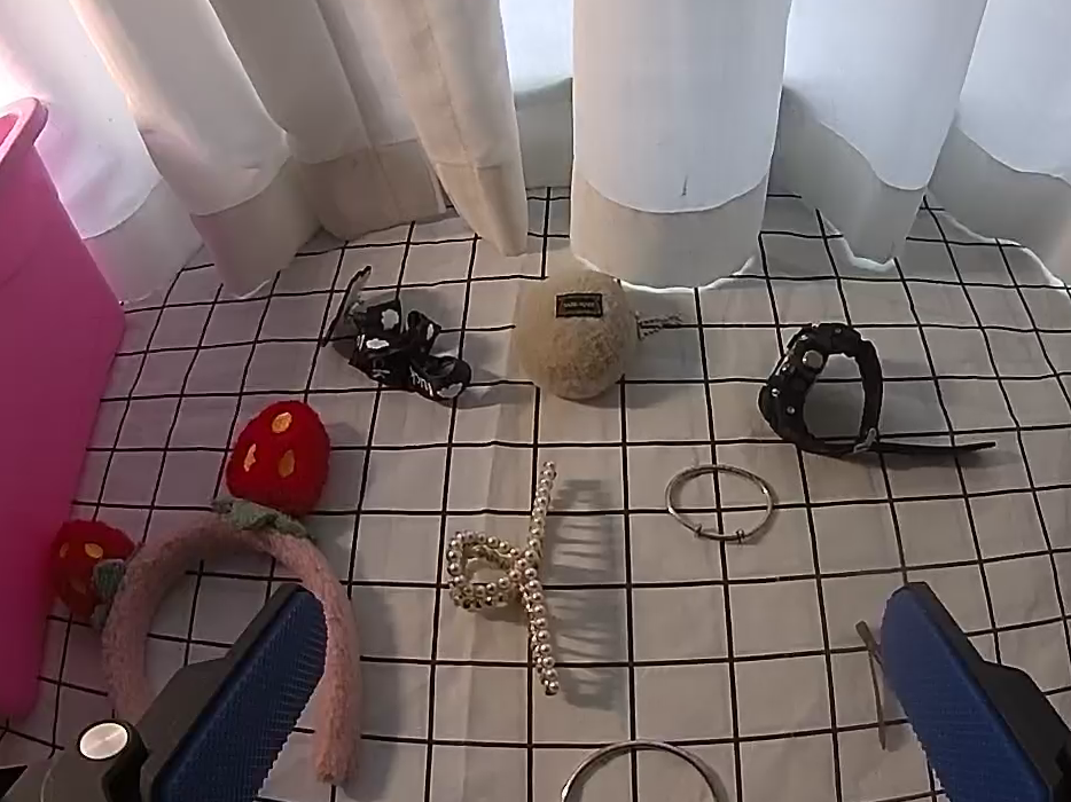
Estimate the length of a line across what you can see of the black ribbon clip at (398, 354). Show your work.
Physical size: about 4.7 cm
Edge pixels: (383, 385), (421, 312)
Size in pixels = sqrt((421 - 383)^2 + (385 - 312)^2) = 82 px
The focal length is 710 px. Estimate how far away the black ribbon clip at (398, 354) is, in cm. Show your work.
Depth = focal length * physical size / size in pixels = 710 * 4.7 / 82 = 40.7 cm
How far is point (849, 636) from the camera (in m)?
0.32
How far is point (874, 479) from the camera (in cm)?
36.1
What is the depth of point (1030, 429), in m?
0.37
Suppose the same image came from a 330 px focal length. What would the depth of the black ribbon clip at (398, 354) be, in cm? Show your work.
Depth = focal length * physical size / size in pixels = 330 * 4.7 / 82 = 18.9 cm
